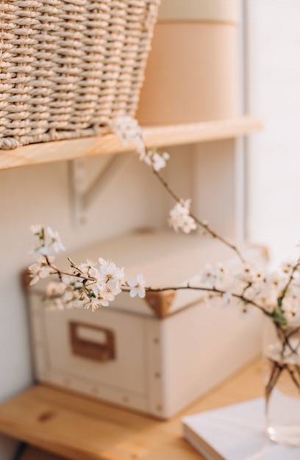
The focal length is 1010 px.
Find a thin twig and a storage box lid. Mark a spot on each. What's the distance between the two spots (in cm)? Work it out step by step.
Thin twig: pixel (197, 220), depth ≈ 132.4 cm
Storage box lid: pixel (156, 266), depth ≈ 154.2 cm
Difference in the image plane ≈ 8.7 cm
Depth difference = 154.2 - 132.4 = 21.8 cm
Total distance = sqrt(difference in the image plane^2 + depth difference^2) = sqrt(8.7^2 + 21.8^2) = 23.5 cm
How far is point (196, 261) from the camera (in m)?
1.575
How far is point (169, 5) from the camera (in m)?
1.463
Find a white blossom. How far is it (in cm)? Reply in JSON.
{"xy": [181, 217], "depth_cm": 133.9}
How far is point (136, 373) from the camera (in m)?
1.490
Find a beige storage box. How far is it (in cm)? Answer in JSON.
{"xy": [145, 333], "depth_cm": 146.7}
